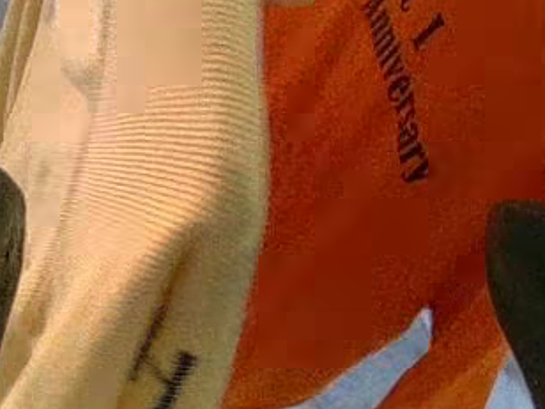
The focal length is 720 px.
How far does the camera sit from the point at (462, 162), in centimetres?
~38.3 cm
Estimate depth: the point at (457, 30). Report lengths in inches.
~14.5 in
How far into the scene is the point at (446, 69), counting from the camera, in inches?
~14.9 in
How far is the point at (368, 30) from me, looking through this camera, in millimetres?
~412 mm
